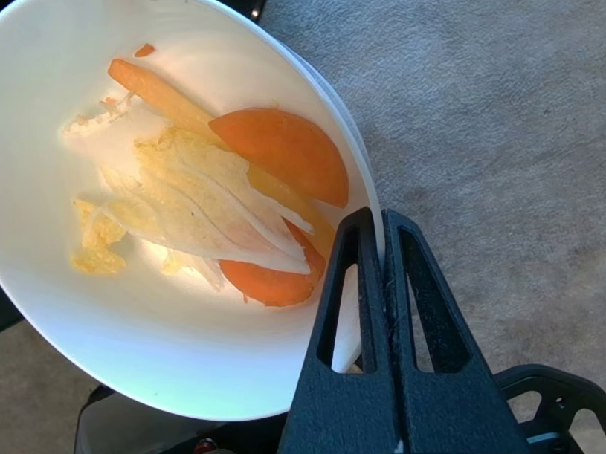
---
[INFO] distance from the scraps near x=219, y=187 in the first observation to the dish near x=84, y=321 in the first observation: 0.063 metres
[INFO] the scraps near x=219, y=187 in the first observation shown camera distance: 0.151 metres
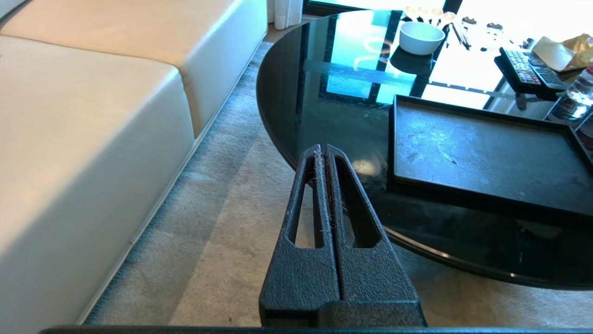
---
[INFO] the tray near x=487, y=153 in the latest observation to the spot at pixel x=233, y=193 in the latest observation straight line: 0.739 metres
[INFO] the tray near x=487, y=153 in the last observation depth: 0.557 metres
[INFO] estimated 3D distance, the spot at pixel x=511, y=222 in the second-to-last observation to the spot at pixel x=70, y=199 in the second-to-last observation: 0.713 metres
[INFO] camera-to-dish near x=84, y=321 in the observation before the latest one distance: 0.160 metres
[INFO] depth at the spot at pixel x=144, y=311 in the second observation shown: 0.766 metres
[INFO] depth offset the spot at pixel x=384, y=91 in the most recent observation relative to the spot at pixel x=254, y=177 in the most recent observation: -0.378 metres
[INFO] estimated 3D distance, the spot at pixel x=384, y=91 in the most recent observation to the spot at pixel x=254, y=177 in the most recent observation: 0.553 metres
